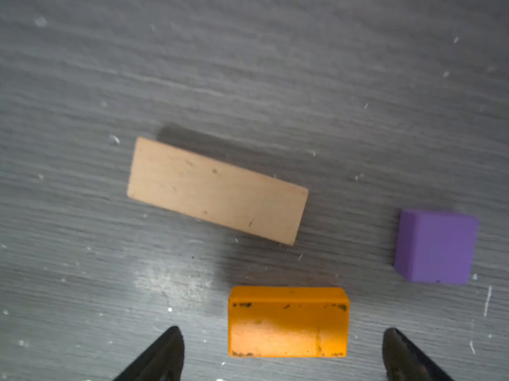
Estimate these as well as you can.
If someone wants the gripper to back off from the purple cube at (436, 240), which way, left or right, should they move it in the camera's view?
left
Reading the objects left to right like words in a sentence, does the purple cube at (436, 240) come before or after the tan bar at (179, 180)?
after
If the right side of the image is trimmed away right up to the gripper, is the tan bar removed?
no
